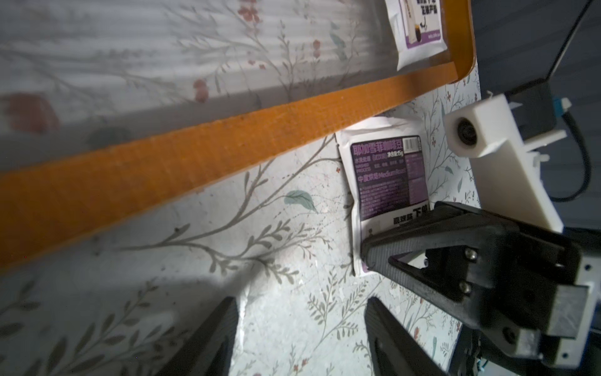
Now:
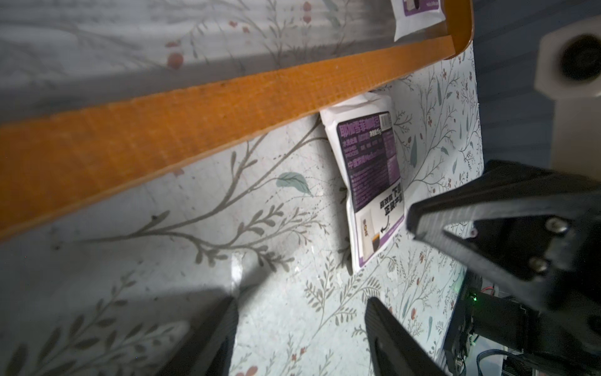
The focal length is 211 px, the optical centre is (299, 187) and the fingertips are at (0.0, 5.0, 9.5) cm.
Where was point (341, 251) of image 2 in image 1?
[343, 266]
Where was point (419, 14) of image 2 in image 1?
[421, 46]
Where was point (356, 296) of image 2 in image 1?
[358, 311]
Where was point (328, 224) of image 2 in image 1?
[332, 239]
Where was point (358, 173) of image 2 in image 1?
[368, 187]
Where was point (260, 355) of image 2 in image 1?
[264, 363]
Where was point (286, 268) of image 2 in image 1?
[291, 280]
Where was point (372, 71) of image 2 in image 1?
[375, 100]
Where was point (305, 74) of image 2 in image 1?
[313, 105]
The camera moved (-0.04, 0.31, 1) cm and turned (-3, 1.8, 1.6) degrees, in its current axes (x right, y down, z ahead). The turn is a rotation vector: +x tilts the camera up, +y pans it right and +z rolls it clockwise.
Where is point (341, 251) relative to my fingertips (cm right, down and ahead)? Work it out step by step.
Match in image 1: (343, 266)
Lens distortion: small
With the camera's turn undone = (343, 266) rotated by (3, -1.8, -1.6) degrees = (337, 252)
Shift in x = 337 − 341 = -4 px, too small to triangulate
Estimated depth ≈ 14.8 cm
Right of the camera ≈ 2.9 cm
Down from the camera ≈ 4.2 cm
Offset = (right, down, depth) − fingertips = (2.9, 4.2, 14.8) − (0.0, 5.0, 9.5) = (2.9, -0.8, 5.3) cm
Would closing now pinch that exact spot? no
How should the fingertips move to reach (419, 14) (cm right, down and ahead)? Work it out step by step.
Match in image 1: (421, 46)
Lens distortion: small, but non-square pixels can throw off triangulation
Estimated depth ≈ 16.2 cm
Right of the camera ≈ 9.2 cm
Down from the camera ≈ -12.5 cm
Offset = (right, down, depth) − fingertips = (9.2, -12.5, 16.2) − (0.0, 5.0, 9.5) = (9.2, -17.5, 6.7) cm
Would closing now pinch that exact spot? no
